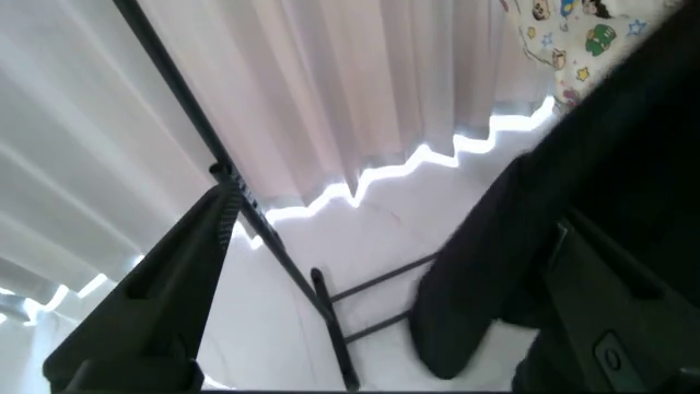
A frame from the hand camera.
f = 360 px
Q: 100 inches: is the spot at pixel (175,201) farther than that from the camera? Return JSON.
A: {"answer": false}
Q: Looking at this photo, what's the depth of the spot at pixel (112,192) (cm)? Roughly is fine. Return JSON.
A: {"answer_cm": 112}
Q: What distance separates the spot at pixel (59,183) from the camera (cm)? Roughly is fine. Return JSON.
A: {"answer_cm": 103}
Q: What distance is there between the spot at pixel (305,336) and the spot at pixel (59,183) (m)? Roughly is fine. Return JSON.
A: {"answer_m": 0.86}
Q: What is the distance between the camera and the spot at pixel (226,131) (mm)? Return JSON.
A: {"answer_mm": 1136}
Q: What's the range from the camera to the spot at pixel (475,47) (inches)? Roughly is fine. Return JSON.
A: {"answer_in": 45}
